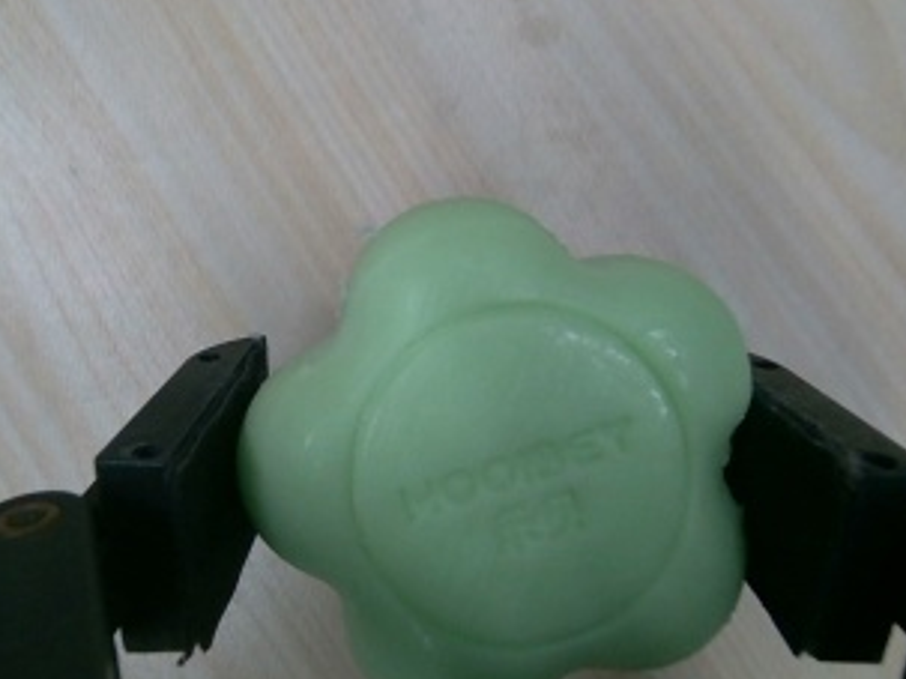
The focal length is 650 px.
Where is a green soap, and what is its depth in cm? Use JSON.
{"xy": [485, 447], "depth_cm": 6.8}
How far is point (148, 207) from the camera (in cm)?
12.4
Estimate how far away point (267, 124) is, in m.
0.125
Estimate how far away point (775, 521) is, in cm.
7.5
